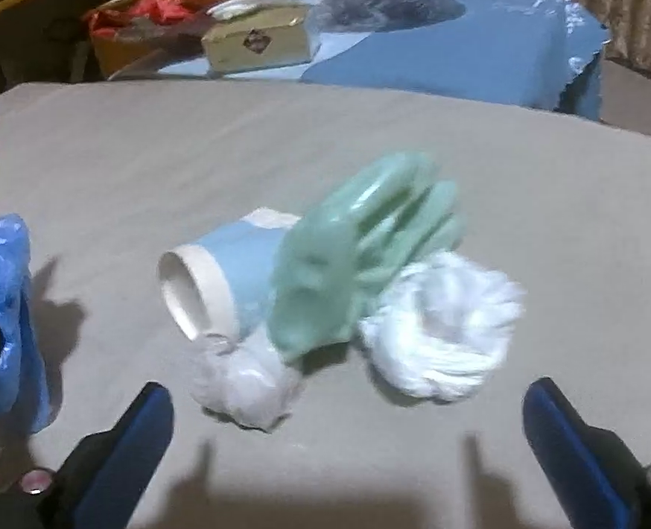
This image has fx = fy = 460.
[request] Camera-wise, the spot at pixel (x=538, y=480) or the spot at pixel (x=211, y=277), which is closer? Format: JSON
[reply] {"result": "spot at pixel (x=538, y=480)"}
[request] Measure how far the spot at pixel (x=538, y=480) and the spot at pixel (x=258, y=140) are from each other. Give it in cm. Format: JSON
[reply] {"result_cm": 29.7}
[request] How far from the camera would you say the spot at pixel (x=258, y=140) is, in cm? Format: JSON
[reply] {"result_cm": 34.3}
